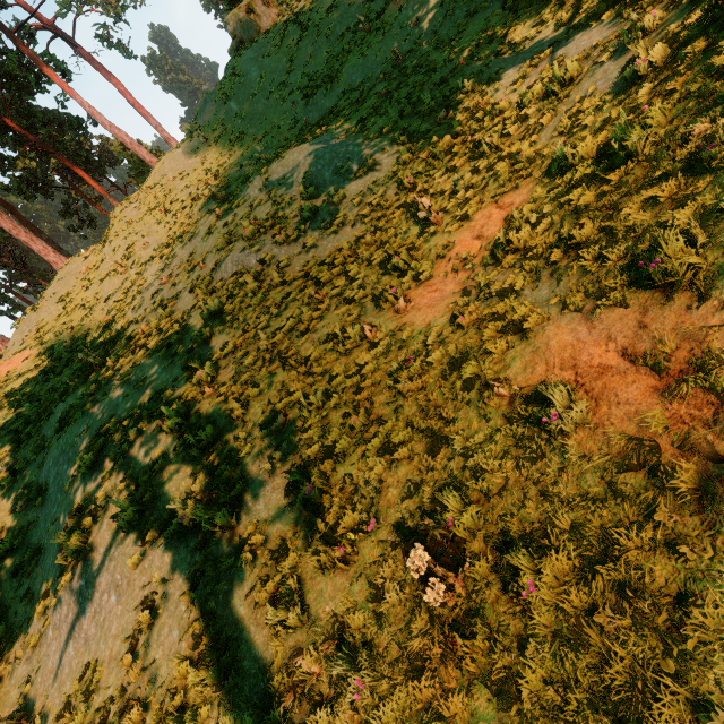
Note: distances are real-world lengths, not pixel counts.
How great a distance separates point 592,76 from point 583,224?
473cm

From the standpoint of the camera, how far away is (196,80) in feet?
253

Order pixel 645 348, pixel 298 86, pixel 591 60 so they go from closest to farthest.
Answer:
pixel 645 348 < pixel 591 60 < pixel 298 86

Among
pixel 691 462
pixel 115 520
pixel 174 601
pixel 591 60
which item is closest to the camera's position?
pixel 691 462

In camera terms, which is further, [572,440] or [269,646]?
[269,646]

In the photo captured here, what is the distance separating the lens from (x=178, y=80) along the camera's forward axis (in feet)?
253

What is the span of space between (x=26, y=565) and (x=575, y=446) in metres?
12.1

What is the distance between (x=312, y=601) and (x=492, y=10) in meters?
18.4

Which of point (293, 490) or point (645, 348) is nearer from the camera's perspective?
point (645, 348)

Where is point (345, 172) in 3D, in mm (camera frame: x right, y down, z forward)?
(-543, -6277, 11992)

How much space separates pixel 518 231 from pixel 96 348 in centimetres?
1580

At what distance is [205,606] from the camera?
5.18 metres

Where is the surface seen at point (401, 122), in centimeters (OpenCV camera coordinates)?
(131, -803, 1216)

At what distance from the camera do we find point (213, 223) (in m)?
14.7

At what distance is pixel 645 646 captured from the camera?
2332 mm

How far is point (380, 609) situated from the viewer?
3752mm

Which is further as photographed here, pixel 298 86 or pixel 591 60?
pixel 298 86

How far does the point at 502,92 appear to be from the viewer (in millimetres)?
9891

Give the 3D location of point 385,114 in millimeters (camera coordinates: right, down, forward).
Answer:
(822, -8759, 12828)

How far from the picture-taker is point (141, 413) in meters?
8.83

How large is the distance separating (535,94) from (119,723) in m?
13.9

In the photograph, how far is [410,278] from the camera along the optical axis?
756cm

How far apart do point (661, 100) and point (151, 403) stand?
11203 millimetres
